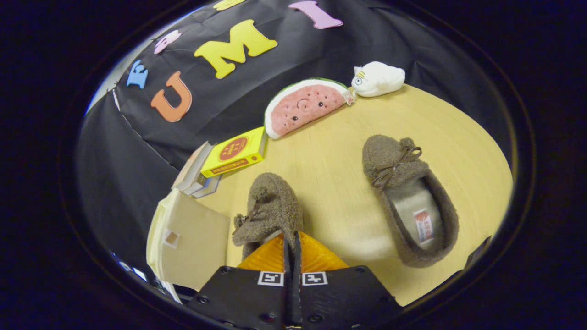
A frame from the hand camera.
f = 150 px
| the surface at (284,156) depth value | 413 mm |
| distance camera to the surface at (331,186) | 269 mm |
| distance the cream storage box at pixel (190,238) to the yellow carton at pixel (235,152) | 362 mm |
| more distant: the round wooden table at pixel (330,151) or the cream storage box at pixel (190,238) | The round wooden table |
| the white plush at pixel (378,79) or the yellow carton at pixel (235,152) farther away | The yellow carton |
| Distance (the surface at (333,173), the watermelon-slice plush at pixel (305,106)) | 256 mm |
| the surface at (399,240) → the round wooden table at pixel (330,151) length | 259 mm |
